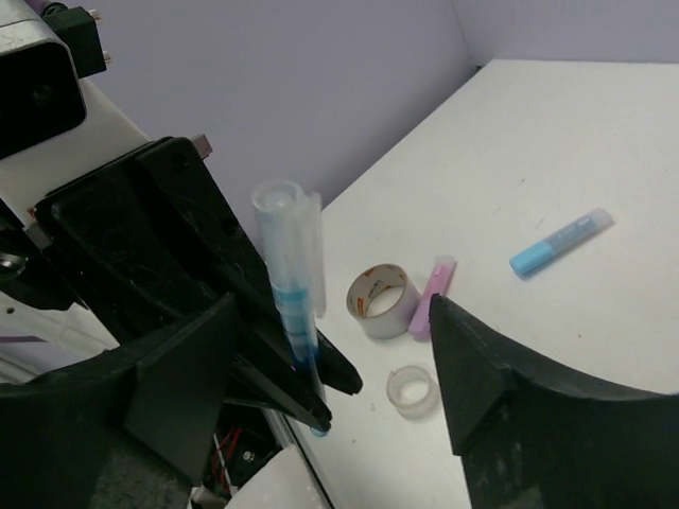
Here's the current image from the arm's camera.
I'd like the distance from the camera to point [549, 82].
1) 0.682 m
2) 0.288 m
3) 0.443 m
1) 0.682 m
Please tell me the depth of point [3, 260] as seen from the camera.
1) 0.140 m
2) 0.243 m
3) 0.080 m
2) 0.243 m
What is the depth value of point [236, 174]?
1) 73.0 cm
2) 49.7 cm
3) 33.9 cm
1) 73.0 cm
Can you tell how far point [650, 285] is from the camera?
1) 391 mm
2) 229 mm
1) 391 mm
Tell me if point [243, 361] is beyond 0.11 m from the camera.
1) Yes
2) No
1) Yes
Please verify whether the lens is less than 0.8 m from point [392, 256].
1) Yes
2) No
1) Yes
